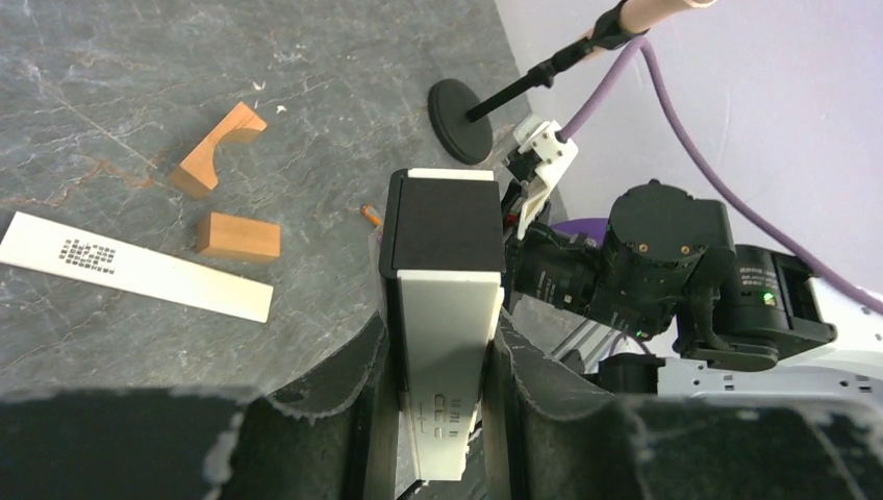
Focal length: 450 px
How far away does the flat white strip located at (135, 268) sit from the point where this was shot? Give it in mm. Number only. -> 277
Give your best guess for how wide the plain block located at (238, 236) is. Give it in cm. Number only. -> 3.0
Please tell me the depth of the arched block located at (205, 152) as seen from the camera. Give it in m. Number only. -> 0.304
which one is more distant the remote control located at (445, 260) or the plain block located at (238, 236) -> plain block
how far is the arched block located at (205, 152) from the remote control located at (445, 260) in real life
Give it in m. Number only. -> 0.284
